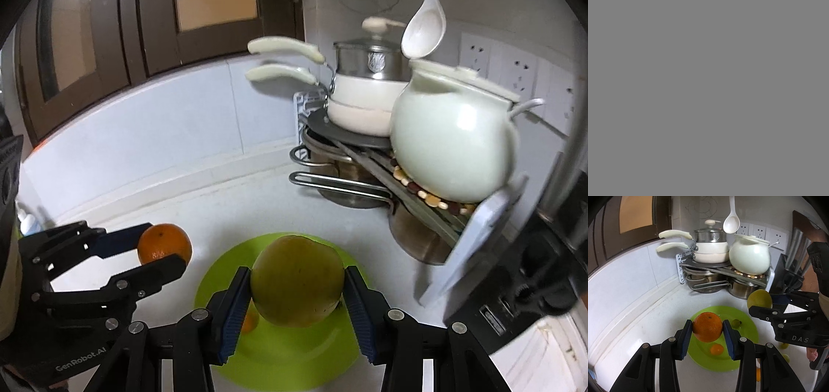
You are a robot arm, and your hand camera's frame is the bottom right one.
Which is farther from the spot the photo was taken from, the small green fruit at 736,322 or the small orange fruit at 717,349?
It would be the small green fruit.

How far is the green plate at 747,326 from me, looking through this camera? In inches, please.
10.7 in.

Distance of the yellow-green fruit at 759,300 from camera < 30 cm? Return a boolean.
true

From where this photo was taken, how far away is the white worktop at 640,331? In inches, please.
Approximately 10.2 in.

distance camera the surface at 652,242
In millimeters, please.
It's 303 mm away.

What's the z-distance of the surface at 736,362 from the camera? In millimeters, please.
The depth is 185 mm.

